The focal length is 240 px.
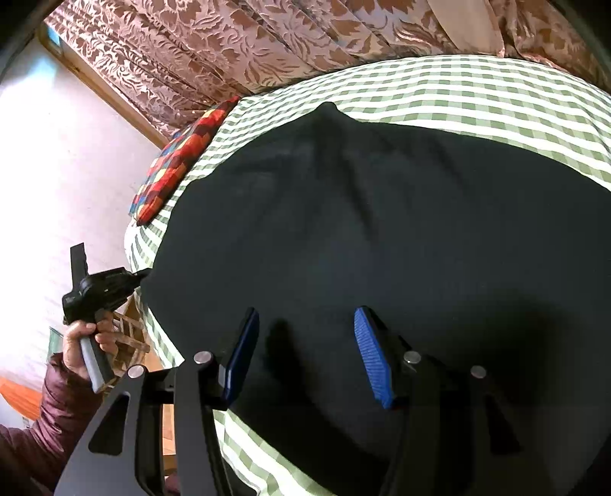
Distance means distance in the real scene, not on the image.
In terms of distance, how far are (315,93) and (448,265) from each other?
35.6 centimetres

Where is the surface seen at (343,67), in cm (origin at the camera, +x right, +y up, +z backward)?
(7.5, 36.7, -34.4)

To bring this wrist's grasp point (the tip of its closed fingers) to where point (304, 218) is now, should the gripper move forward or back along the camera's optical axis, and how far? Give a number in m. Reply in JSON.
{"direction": "forward", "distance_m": 0.028}

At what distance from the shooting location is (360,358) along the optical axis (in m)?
0.104

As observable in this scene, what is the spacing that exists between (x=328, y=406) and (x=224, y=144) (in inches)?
20.43

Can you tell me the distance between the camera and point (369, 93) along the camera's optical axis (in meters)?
0.239

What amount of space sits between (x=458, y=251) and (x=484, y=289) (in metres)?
0.023

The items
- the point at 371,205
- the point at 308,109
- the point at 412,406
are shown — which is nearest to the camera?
the point at 412,406

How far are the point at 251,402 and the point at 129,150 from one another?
1844mm

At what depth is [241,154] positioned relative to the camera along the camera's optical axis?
9.60 inches

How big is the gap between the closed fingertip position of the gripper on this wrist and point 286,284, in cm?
2.7

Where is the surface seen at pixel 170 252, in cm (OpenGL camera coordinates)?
(-16.6, 0.4, -25.6)

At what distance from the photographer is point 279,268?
153 millimetres

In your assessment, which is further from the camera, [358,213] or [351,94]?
[351,94]

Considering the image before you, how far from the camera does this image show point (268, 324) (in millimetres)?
136

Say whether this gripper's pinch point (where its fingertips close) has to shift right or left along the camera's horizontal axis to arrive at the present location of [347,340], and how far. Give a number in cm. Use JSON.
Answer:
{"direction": "right", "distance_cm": 2.0}

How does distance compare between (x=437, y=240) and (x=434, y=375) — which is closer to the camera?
(x=434, y=375)

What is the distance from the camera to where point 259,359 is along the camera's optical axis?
0.127 meters

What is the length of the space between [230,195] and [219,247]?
0.059 metres

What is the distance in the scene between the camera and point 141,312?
0.307 m

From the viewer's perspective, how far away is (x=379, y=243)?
123mm

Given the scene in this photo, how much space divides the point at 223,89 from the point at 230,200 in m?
0.564

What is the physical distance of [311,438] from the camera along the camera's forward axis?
9.1 centimetres

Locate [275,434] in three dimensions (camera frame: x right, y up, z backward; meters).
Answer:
(-0.016, -0.097, -0.100)

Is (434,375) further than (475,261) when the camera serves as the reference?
No

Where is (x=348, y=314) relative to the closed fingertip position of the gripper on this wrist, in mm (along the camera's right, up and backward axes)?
(21, 6, 13)

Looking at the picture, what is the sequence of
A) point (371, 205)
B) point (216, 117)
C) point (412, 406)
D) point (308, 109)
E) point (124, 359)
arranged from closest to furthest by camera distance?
point (412, 406)
point (371, 205)
point (308, 109)
point (216, 117)
point (124, 359)
